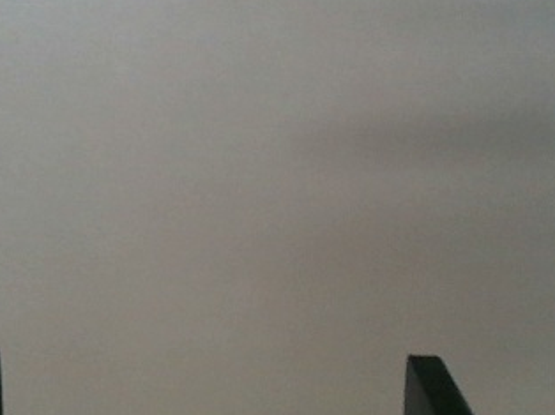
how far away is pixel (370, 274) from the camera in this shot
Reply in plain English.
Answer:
Approximately 60.6 cm.
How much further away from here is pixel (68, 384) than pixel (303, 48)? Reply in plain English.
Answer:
Depth difference is 10.8 cm.
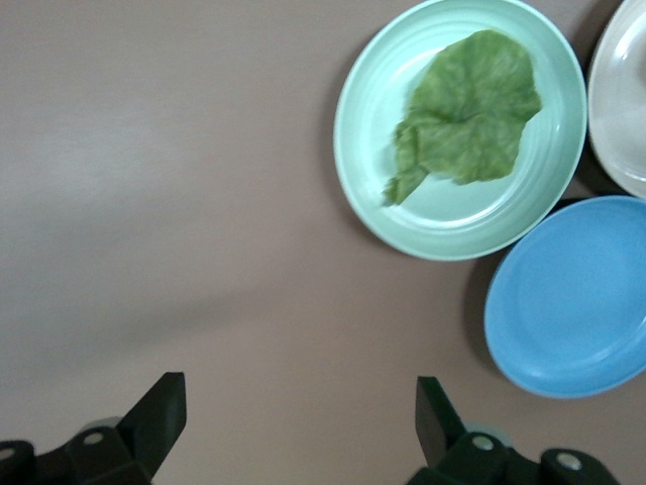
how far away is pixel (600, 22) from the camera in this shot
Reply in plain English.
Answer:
Approximately 31.1 cm.
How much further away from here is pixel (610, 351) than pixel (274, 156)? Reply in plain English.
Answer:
Depth difference is 7.3 cm.
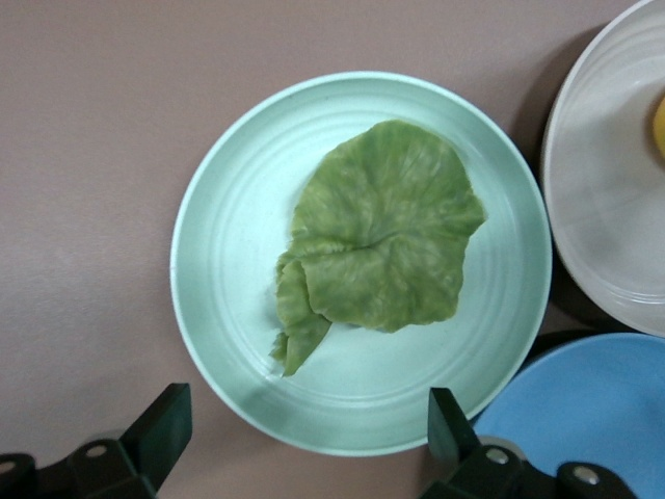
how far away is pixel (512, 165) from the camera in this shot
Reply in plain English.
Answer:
Approximately 21.6 cm.
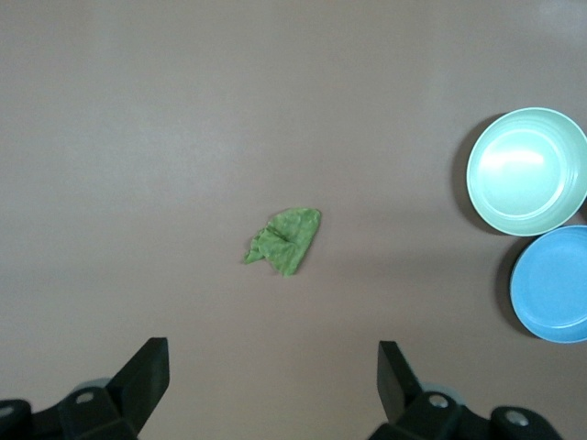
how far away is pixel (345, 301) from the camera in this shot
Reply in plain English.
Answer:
Approximately 59.8 cm.
